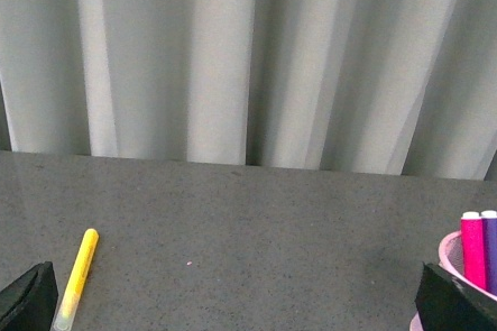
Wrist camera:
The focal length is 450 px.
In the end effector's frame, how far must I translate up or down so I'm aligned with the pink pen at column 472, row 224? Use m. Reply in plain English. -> The TCP, moving up or down in gripper coordinates to center on the pink pen at column 472, row 224, needs to go 0.139m down.
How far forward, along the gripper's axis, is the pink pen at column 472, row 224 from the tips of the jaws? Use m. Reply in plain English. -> The gripper's remaining advance to be level with the pink pen at column 472, row 224 is 0.222m.
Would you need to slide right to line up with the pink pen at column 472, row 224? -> Yes.
